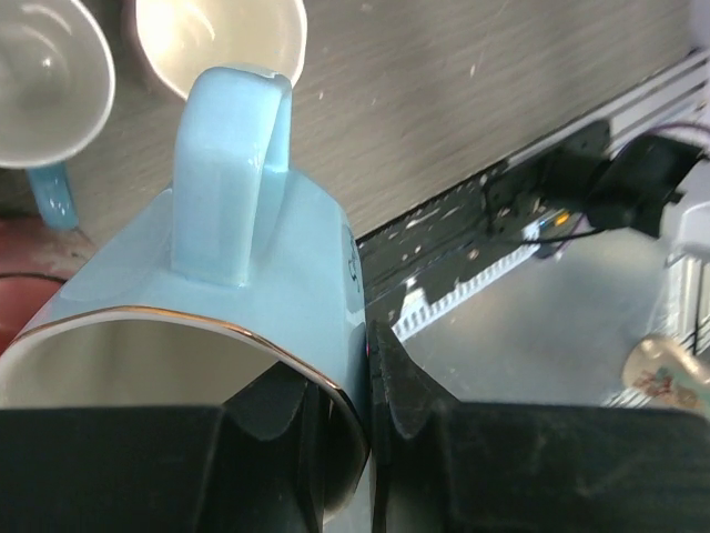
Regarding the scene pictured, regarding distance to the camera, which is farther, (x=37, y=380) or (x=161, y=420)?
(x=37, y=380)

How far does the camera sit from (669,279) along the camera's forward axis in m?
0.779

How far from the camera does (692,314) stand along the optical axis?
0.863 m

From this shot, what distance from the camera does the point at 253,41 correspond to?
278 millimetres

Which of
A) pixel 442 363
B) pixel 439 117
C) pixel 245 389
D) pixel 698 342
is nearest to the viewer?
pixel 245 389

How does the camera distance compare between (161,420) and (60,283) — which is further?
(60,283)

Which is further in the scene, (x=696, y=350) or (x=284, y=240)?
(x=696, y=350)

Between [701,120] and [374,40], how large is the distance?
1.834ft

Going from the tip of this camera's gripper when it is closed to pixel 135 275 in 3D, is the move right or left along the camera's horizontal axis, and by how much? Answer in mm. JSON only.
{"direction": "left", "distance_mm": 42}

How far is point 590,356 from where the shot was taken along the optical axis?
729 millimetres

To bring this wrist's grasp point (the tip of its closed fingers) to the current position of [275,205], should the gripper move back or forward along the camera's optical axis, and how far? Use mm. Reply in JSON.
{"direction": "back", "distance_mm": 19}

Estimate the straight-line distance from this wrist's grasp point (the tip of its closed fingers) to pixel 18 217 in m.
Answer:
0.265

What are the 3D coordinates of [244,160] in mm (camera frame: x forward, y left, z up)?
(88, 20, 20)

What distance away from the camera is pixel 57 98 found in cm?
29.2

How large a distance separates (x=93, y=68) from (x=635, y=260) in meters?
0.729

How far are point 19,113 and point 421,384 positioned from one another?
31.0 cm

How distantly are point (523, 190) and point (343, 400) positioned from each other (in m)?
0.476

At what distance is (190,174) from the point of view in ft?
0.292

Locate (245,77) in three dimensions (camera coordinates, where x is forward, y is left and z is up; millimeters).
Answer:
(92, 21, 36)

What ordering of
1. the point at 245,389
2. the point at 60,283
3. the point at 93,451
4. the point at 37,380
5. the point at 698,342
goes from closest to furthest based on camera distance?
the point at 93,451 → the point at 245,389 → the point at 37,380 → the point at 60,283 → the point at 698,342

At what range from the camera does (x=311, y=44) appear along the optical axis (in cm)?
36.3

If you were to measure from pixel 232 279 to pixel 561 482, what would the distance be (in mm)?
81

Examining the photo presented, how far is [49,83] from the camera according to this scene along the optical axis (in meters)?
0.288

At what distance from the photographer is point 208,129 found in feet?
0.285

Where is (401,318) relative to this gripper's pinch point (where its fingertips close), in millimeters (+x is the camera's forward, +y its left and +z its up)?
(348, -51, -35)

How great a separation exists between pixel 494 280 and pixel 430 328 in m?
0.098

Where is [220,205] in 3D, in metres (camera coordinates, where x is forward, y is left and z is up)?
(0.092, 0.026, 0.012)
